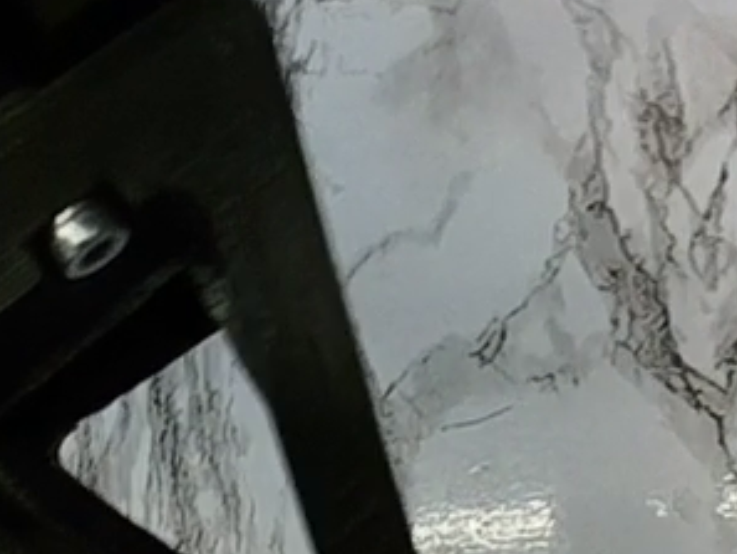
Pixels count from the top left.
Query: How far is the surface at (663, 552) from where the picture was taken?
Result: 7.6 inches.
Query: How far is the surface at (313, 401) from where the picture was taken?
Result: 2.9 inches.
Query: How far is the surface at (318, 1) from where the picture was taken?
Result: 12.3 inches.
